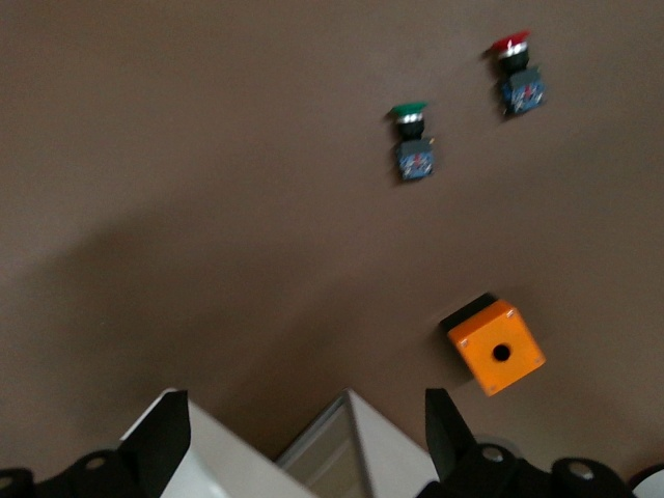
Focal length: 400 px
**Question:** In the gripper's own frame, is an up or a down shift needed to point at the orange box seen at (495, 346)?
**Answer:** It's down in the gripper's frame.

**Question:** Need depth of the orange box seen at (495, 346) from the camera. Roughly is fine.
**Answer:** Estimated at 17 inches.

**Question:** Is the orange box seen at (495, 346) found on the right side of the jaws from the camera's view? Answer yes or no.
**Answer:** yes

